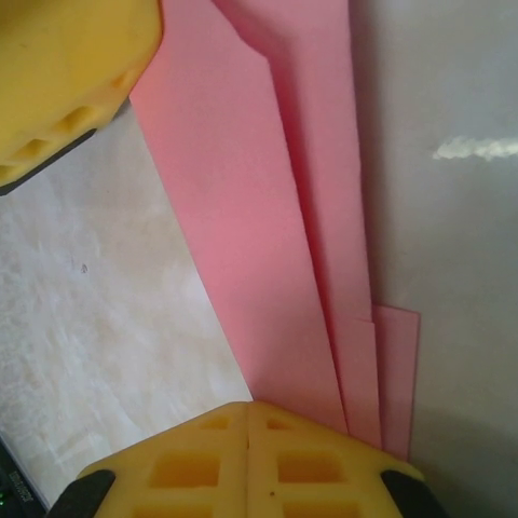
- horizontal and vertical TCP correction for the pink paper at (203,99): left 9 millimetres, then up 66 millimetres
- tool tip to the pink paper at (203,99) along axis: 11 millimetres
